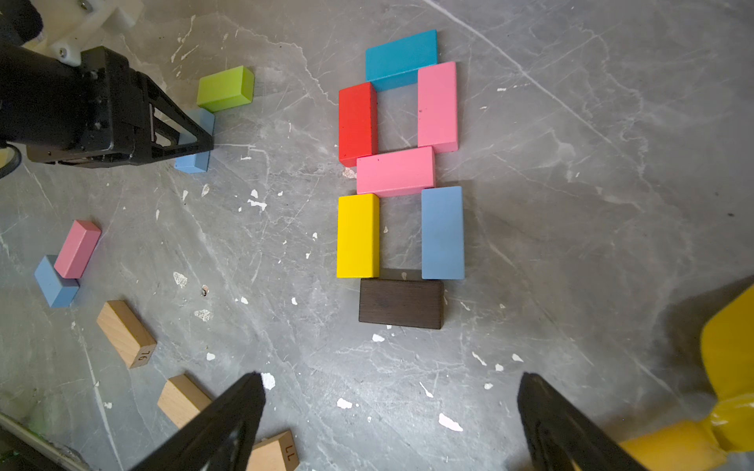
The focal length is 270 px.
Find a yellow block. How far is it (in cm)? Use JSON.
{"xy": [359, 207], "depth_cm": 20.3}
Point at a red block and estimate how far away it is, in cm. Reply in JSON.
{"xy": [357, 108], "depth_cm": 21.6}
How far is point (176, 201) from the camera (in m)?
0.28
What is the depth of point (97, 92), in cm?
17.7
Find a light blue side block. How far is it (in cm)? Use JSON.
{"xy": [396, 59], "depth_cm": 21.2}
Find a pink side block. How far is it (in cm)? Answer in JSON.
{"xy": [438, 95], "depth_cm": 19.7}
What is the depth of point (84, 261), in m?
0.31
